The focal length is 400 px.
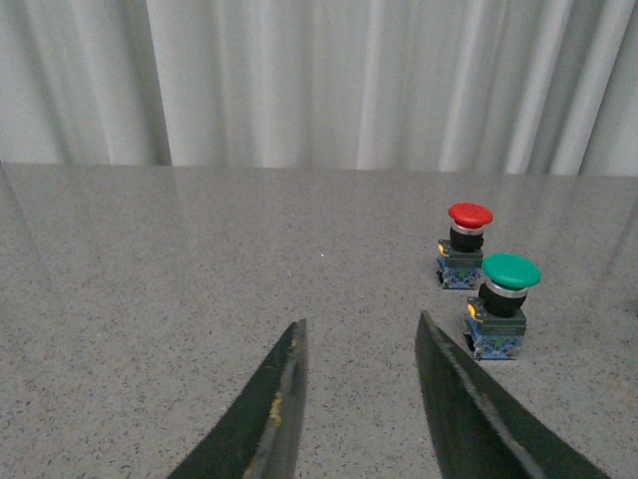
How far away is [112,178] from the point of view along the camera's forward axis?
0.614m

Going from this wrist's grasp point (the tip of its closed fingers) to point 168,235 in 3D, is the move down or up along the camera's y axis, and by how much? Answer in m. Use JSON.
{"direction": "up", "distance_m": 0.030}

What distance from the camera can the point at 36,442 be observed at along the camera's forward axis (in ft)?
0.768

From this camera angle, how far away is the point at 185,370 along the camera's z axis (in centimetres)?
28.3

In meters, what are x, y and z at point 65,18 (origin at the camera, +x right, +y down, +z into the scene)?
(-0.375, -0.336, 0.585)

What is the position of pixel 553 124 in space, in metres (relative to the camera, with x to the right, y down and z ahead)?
(0.386, -0.199, 0.648)

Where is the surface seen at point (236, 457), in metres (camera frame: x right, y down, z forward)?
(-0.012, 0.032, 0.059)

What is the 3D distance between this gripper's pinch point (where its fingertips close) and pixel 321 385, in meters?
0.190

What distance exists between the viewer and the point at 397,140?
0.664 meters

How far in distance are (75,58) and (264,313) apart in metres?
0.556

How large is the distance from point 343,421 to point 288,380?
0.196 m

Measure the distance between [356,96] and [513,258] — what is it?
434 millimetres

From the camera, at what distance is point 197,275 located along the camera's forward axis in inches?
15.27

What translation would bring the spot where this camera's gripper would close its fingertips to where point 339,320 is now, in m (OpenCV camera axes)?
(0.007, 0.045, 0.232)

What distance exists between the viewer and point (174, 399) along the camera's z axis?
26.2cm

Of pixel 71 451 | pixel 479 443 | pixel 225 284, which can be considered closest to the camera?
pixel 479 443

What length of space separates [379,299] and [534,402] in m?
0.142

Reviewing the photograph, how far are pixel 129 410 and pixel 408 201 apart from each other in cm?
42.7

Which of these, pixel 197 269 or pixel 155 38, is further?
pixel 155 38

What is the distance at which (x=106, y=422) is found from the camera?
9.68 inches

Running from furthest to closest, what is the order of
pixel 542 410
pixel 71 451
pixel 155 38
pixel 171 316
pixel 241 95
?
pixel 241 95
pixel 155 38
pixel 171 316
pixel 542 410
pixel 71 451

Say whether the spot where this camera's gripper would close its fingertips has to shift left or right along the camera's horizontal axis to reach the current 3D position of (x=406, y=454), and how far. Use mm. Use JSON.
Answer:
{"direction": "right", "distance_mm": 41}

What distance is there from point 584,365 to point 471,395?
290 millimetres

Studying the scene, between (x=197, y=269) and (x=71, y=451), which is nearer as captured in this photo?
(x=71, y=451)

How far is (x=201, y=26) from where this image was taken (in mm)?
594

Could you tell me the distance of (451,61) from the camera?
23.69 inches

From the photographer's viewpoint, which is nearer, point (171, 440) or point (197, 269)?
point (171, 440)
